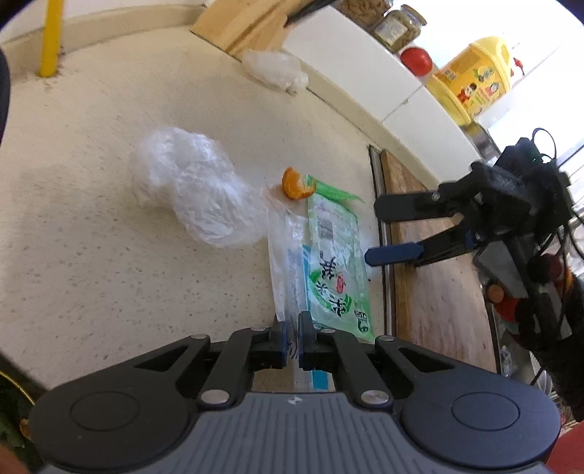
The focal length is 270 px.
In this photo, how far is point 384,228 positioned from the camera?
327mm

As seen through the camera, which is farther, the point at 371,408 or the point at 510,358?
the point at 510,358

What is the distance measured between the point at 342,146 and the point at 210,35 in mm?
304

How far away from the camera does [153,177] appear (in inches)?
5.47

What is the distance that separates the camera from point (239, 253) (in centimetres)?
17.8

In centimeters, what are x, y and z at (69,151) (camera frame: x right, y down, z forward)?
(-15.2, -6.9, 12.8)

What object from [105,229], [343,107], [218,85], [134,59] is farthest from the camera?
[343,107]

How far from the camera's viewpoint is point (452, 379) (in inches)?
2.43

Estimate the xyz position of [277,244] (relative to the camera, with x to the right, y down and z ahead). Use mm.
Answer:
(-12, -6, 195)

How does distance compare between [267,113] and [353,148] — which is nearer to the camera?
[267,113]

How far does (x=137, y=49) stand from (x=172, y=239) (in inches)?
11.21

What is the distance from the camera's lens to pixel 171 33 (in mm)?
296

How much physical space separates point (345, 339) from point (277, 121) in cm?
30.0

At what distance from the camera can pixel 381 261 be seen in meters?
0.254

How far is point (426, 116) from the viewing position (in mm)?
475

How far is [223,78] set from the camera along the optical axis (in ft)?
0.987

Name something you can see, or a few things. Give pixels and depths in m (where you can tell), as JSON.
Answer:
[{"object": "speckled cream worktop", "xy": [91, 255], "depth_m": 0.115}, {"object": "crumpled clear plastic bag", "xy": [193, 193]}, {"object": "yellow pipe", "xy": [50, 37]}, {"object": "wooden board", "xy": [434, 276], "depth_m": 0.306}]

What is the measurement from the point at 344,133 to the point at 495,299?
374mm
